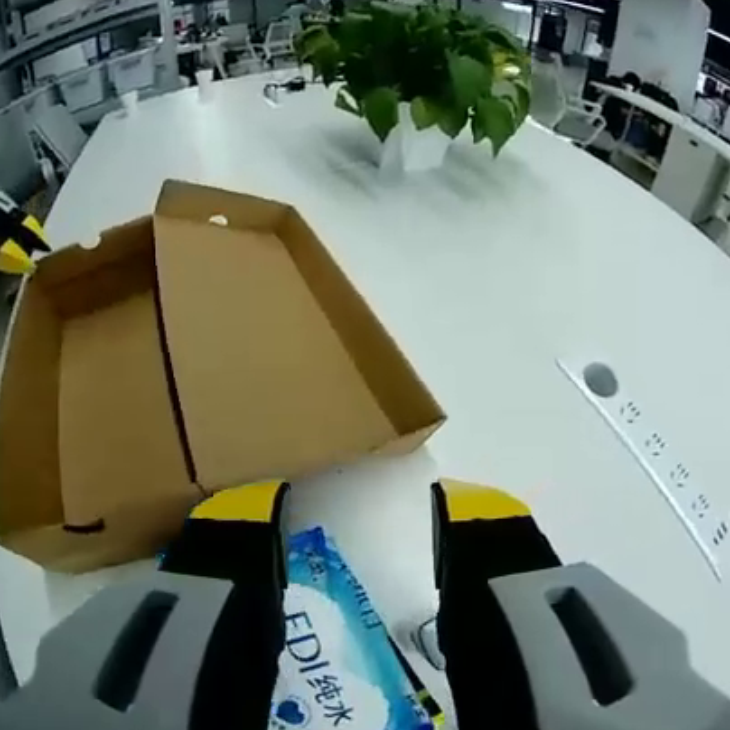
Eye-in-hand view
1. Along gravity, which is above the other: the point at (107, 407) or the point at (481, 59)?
point at (481, 59)
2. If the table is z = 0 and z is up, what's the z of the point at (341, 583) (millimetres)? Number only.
36
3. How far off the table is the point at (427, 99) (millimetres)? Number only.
146
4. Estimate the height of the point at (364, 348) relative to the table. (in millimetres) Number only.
25
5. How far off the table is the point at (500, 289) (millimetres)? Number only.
0
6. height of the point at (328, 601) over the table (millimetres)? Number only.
35
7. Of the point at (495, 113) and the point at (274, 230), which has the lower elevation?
point at (274, 230)
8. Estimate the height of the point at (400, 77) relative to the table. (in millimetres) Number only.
172
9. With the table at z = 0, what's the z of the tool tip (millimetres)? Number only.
133
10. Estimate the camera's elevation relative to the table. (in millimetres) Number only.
264
